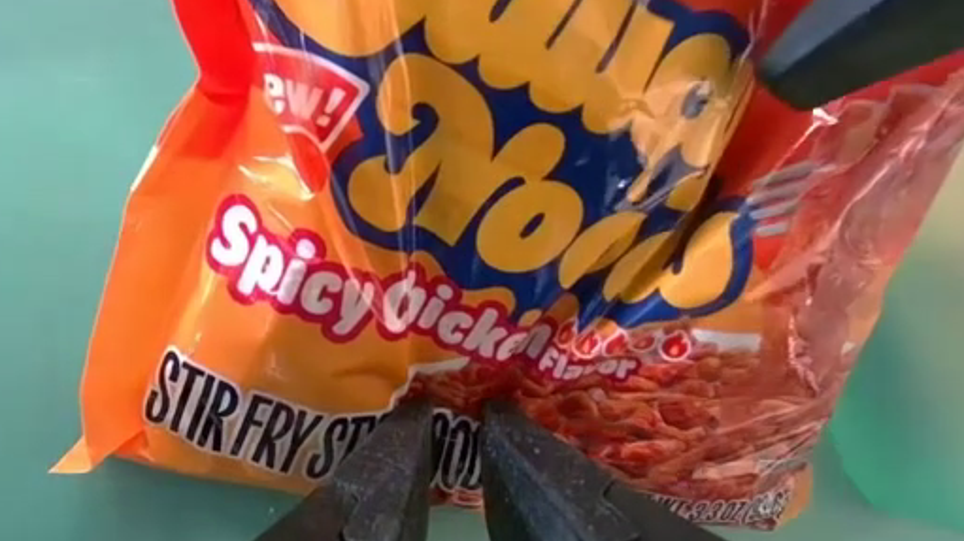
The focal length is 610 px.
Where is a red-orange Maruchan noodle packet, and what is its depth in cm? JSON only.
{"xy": [451, 219], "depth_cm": 8.5}
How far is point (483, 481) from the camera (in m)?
0.098
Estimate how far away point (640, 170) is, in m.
0.084
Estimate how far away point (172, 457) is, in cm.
9.8
